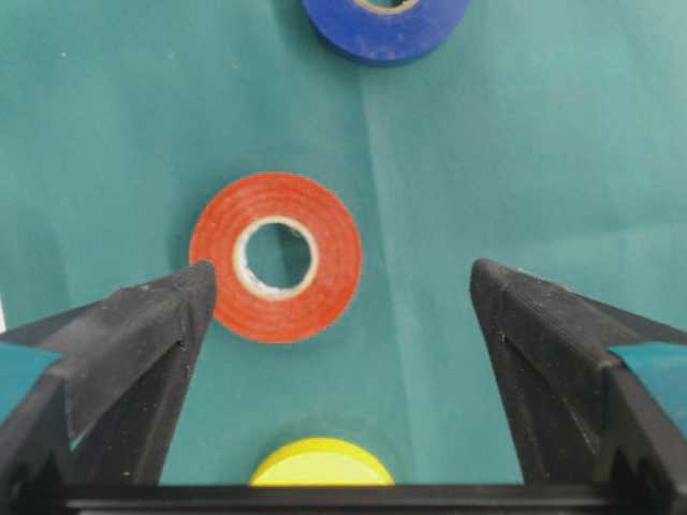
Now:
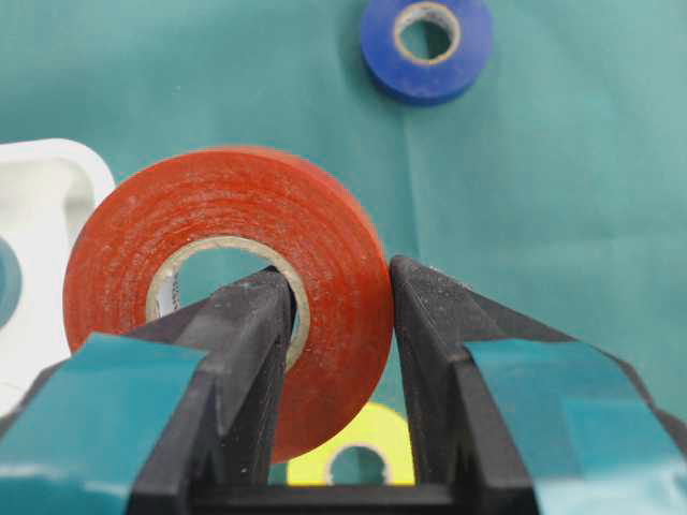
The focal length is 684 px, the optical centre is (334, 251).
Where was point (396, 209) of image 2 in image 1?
[356, 206]
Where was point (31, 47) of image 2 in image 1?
out of view
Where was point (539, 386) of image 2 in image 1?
on the gripper
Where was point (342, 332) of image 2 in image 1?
moved
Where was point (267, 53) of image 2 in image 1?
[178, 3]
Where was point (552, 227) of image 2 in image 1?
[552, 220]
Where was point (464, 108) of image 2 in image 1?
[439, 68]
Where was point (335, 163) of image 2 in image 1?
[275, 149]
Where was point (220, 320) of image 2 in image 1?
on the gripper
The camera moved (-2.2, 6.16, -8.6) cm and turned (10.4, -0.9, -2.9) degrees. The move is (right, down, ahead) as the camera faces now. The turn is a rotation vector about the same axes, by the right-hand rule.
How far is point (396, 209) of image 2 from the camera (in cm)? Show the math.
Match in image 1: (356, 206)
Lens distortion: small
Without the rotation = (356, 206) rotated by (-10.4, 0.9, 2.9) degrees = (366, 332)
Disparity in y = 332 − 209 = 123 px
Pixels from centre = 332 − 251 = 81 px
Depth = (focal length × move down − pixels from centre × move ahead) ÷ disparity = (684 × 6.16 − 81 × (-8.6)) ÷ 123 = (4213.44 − (-696.6)) ÷ 123 = 4910.04 ÷ 123 = 39.9 cm
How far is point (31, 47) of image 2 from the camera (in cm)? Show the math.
Match in image 1: out of view, so can't triangulate
Depth by eye ≈ 42.0 cm
